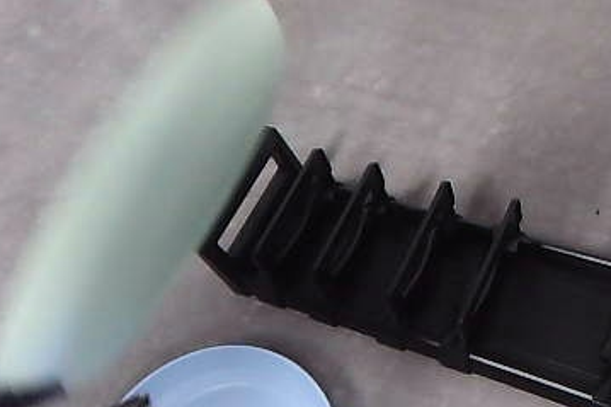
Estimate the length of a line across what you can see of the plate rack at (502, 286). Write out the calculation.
Physical size ~ 12.7 cm
Edges: (469, 372), (511, 200)
Size in the image = sqrt((511 - 469)**2 + (372 - 200)**2) = 177 px
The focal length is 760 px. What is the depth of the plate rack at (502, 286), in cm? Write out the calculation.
Depth = focal length * physical size / size in the image = 760 * 12.7 / 177 = 54.5 cm
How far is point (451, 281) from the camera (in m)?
0.584
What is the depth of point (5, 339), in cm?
36.0
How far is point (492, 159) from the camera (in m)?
0.645
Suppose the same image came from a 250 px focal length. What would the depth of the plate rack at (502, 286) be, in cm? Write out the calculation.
Depth = focal length * physical size / size in the image = 250 * 12.7 / 177 = 17.9 cm
